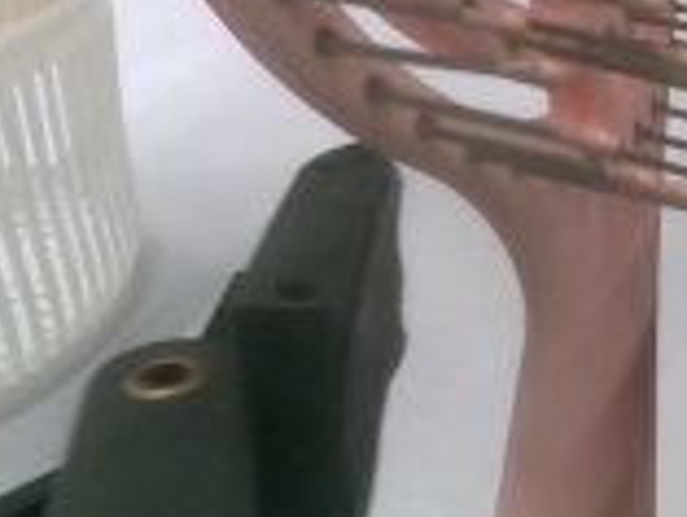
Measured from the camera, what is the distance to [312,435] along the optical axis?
7.8cm

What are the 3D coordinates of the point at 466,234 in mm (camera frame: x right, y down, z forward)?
(41, -8, 313)

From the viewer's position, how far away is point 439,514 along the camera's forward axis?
224 mm

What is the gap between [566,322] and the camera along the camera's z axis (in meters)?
0.087

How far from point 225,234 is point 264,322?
0.245 meters

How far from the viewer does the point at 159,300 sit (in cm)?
29.2

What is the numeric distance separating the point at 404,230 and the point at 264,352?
242 mm

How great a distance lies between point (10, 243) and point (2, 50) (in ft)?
0.157

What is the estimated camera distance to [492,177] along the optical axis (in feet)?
0.261

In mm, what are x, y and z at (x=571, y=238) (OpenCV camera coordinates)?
(20, -2, 83)

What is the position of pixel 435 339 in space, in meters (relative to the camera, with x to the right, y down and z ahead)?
(0.027, 0.023, 0.272)

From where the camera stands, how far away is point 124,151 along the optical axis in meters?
0.277

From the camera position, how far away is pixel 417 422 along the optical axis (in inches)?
9.73

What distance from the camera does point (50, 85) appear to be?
23.5 centimetres

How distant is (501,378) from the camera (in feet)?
0.846
